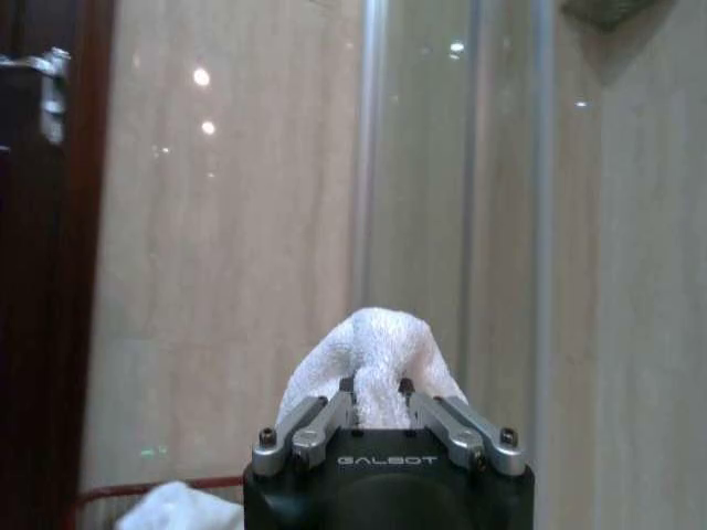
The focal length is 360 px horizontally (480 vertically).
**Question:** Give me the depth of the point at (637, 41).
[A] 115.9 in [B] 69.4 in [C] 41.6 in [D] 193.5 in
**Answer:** [C] 41.6 in

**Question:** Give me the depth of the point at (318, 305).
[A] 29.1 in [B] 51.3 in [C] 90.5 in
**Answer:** [A] 29.1 in

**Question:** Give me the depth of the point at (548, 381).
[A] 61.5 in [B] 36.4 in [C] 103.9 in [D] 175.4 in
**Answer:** [B] 36.4 in

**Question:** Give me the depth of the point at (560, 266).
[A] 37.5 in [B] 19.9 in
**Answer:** [A] 37.5 in

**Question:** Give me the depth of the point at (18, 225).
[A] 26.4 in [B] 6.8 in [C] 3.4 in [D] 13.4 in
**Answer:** [A] 26.4 in

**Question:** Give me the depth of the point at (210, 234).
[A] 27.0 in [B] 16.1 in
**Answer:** [A] 27.0 in

